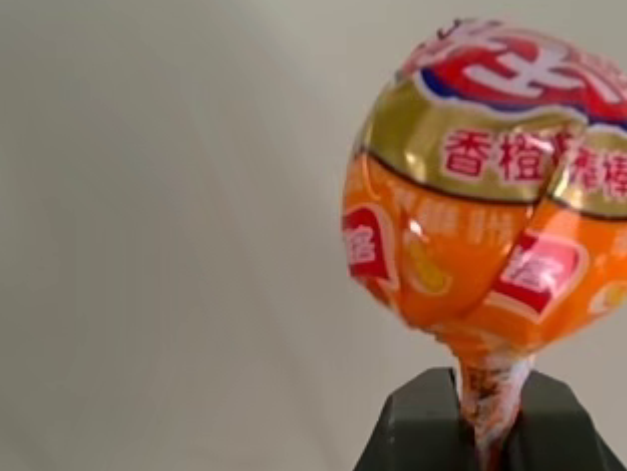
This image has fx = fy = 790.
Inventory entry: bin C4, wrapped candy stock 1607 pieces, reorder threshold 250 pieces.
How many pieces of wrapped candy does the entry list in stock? The entry lists 1607 pieces in stock.
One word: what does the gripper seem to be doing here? Grasping
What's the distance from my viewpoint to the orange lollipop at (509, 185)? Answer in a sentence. I'd estimate 2.7 inches.
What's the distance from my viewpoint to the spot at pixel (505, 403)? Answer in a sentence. It's about 2.9 inches away.
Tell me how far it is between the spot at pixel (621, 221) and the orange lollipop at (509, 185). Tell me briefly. Somewhere around 0.4 inches.
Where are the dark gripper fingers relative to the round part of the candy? They're just below the round part, on either side of the twisted wrapper.
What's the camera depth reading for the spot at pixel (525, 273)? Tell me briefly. Close to 2.6 inches.
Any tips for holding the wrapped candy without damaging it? Grip it gently by the twisted wrapper and stick below the head so the candy doesn't crack.
